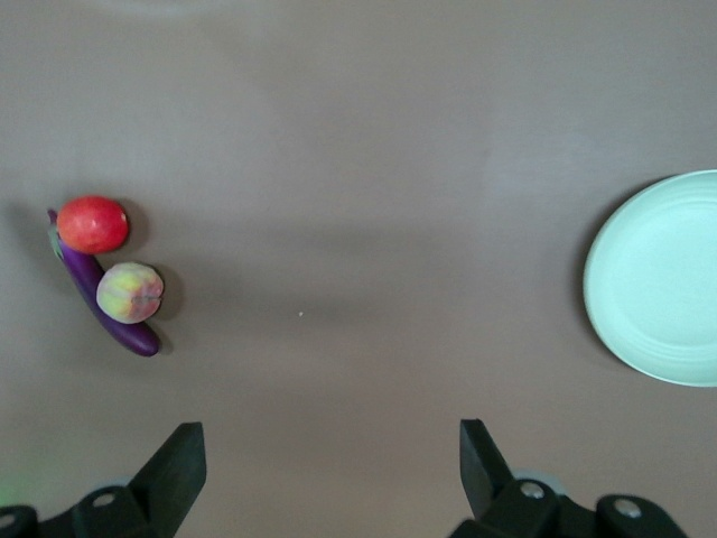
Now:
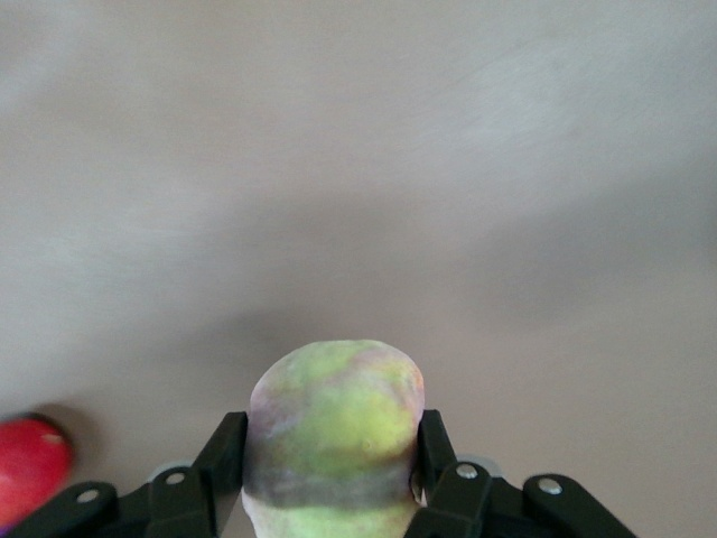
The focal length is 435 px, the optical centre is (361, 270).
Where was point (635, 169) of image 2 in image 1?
[514, 187]
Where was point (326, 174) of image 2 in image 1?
[339, 122]
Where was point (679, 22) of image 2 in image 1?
[564, 111]
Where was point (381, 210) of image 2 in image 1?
[362, 155]
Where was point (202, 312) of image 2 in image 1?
[238, 177]
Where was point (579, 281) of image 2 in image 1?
[460, 242]
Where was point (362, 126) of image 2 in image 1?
[369, 102]
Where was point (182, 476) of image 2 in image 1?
on the gripper
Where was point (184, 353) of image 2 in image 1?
[218, 198]
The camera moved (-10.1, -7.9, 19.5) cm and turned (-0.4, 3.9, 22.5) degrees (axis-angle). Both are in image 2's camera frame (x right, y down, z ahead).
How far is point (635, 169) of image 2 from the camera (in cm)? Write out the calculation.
Same point in image 1: (514, 187)
Lens distortion: small
Without the rotation = (514, 187) rotated by (0.4, -3.9, -22.5) degrees = (440, 140)
Disparity in x = 440 - 635 = -195 px
Pixels from centre = 440 - 361 = 79 px
Depth = (focal length · move right - pixels from centre · move ahead) / disparity = (435 · (-10.1) - 79 · 19.5) / (-195) = (-4393.5 - 1540.5) / (-195) = -5934 / (-195) = 30.4 cm
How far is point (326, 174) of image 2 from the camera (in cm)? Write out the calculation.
Same point in image 1: (339, 122)
Lens distortion: small
Without the rotation = (339, 122) rotated by (0.4, -3.9, -22.5) degrees = (253, 143)
Disparity in x = 253 - 326 = -73 px
Pixels from centre = 253 - 361 = -108 px
Depth = (focal length · move right - pixels from centre · move ahead) / disparity = (435 · (-10.1) - (-108) · 19.5) / (-73) = (-4393.5 - (-2106)) / (-73) = -2287.5 / (-73) = 31.3 cm
